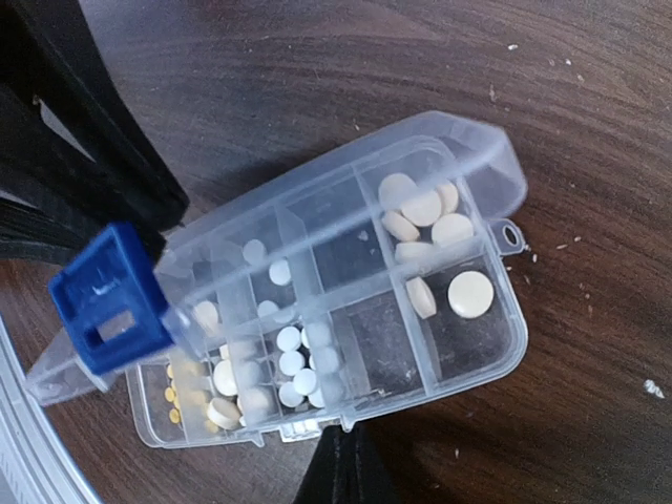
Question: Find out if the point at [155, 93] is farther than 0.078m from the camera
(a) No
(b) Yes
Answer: (b) Yes

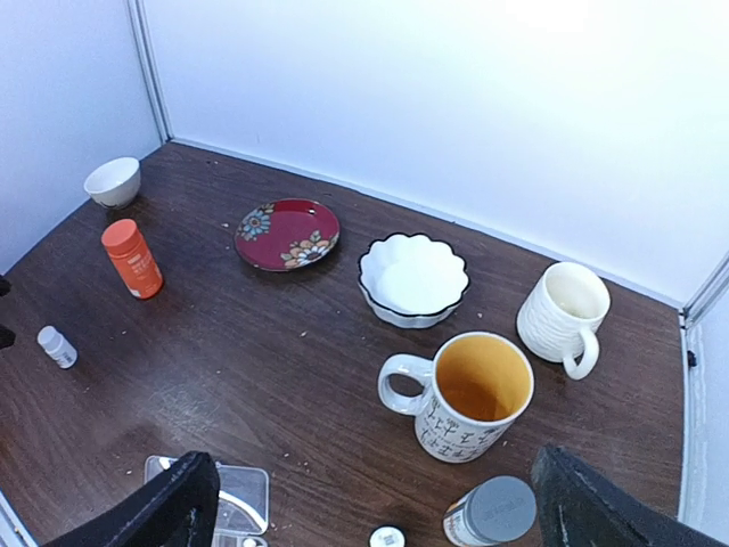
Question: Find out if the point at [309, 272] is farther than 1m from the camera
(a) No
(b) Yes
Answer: (a) No

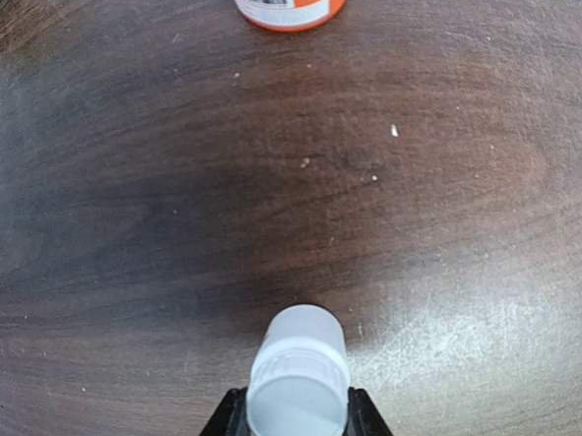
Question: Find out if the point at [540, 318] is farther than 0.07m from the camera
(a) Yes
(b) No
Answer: (a) Yes

